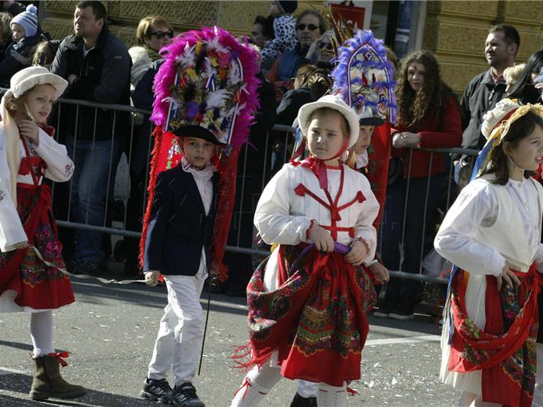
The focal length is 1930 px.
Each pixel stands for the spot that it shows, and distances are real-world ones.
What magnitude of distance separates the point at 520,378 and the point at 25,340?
4059 mm

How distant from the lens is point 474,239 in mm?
8625

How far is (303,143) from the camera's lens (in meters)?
9.61

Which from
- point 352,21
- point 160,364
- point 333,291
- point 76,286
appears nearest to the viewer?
point 333,291

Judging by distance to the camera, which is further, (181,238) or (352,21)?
(352,21)

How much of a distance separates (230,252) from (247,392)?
664 cm

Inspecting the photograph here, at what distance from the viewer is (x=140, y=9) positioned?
2118cm

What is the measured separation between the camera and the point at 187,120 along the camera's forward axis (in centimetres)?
1003

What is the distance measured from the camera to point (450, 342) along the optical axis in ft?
28.9

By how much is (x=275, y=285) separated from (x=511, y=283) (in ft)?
3.47

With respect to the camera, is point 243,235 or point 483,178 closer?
point 483,178

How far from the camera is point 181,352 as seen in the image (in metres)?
9.79

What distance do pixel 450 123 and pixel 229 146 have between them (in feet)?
15.4

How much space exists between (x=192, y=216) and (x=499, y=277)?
208 centimetres

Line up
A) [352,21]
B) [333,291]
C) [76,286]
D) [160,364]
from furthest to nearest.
1. [352,21]
2. [76,286]
3. [160,364]
4. [333,291]

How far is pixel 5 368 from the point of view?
1061 cm

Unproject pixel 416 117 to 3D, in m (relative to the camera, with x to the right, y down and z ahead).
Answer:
(1.09, -0.64, 14.52)

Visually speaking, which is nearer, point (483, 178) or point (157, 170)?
point (483, 178)

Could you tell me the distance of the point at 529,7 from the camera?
26.6m

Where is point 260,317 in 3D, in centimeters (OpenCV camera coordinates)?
(-5, 51, 862)

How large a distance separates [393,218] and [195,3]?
23.1 ft

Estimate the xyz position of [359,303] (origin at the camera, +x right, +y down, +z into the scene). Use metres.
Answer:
(0.39, 0.45, 8.62)

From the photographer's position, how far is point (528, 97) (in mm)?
14150
